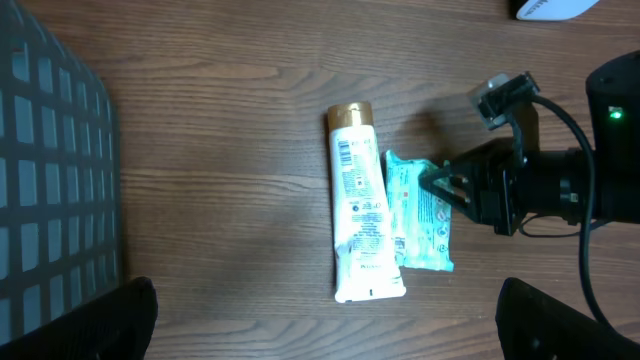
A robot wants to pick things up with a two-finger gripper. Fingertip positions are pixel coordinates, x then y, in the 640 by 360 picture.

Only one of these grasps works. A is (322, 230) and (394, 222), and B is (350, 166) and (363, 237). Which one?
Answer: A

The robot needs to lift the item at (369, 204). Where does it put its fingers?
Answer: [[323, 206], [389, 200]]

